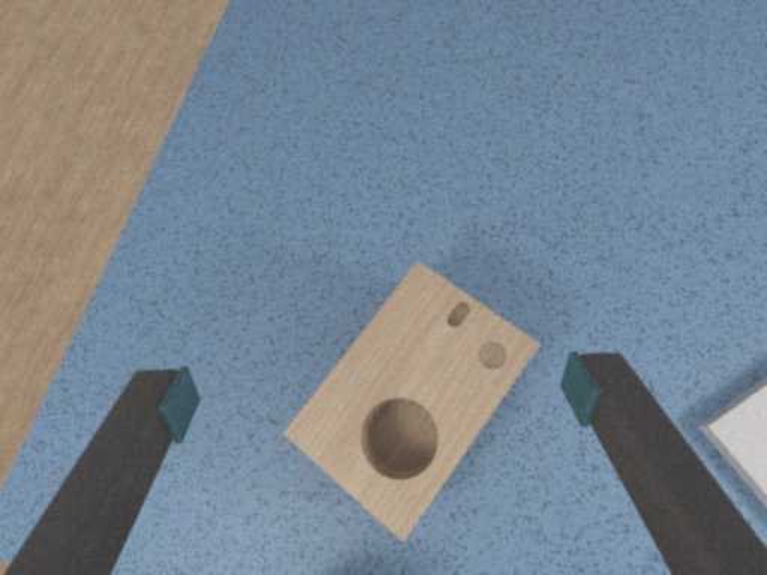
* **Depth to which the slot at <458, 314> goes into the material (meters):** 0.009
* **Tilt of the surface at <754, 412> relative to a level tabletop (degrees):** 0
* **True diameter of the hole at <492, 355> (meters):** 0.017
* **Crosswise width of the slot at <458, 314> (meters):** 0.009
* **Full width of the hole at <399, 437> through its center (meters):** 0.046
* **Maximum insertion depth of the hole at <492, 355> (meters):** 0.004
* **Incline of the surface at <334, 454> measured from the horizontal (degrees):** 0
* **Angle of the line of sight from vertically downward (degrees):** 17
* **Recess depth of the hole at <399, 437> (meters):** 0.037
